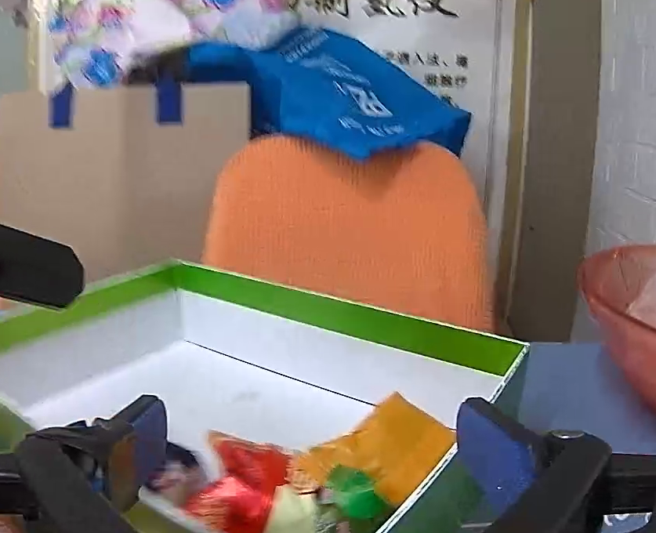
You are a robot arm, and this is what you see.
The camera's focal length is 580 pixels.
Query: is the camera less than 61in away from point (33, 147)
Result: Yes.
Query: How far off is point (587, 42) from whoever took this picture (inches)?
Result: I'd estimate 35.0in.
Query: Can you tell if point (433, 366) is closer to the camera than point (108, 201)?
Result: Yes.
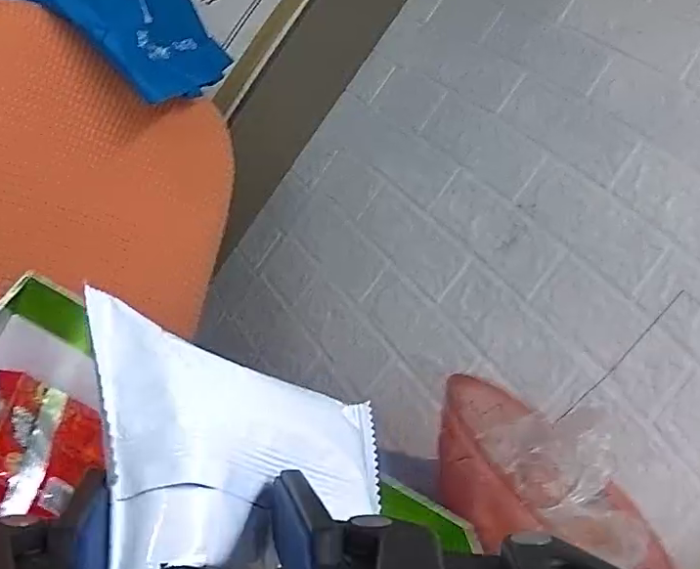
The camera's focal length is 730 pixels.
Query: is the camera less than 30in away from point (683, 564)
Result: Yes.
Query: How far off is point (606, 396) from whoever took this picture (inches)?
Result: I'd estimate 26.3in.
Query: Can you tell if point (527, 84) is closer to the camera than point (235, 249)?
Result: Yes.
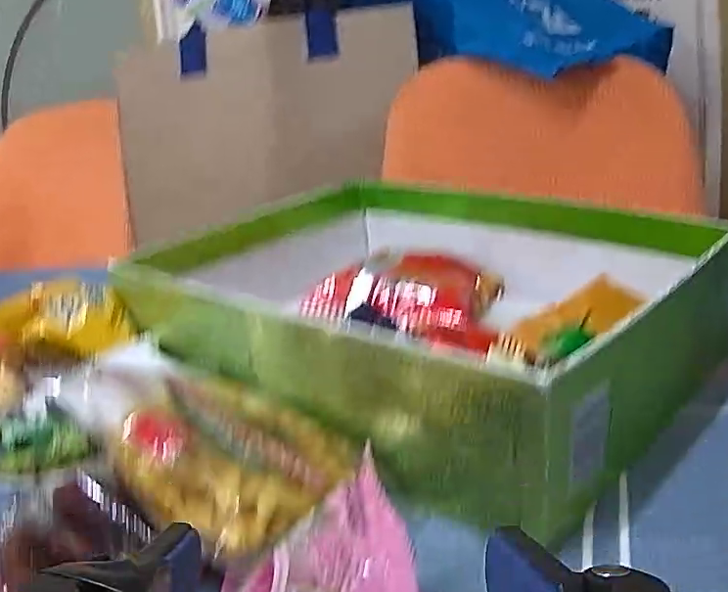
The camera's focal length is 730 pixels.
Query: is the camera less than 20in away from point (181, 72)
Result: No.
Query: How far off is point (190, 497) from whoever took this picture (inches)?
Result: I'd estimate 8.2in.
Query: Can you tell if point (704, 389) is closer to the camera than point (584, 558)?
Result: No.
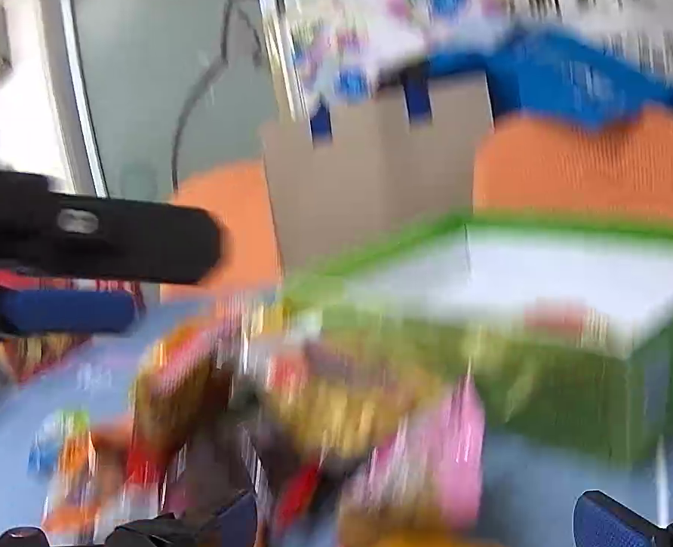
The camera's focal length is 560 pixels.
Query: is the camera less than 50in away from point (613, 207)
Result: Yes.
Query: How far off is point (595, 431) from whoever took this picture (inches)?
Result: I'd estimate 8.4in.
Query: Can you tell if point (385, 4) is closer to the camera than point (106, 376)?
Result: No.
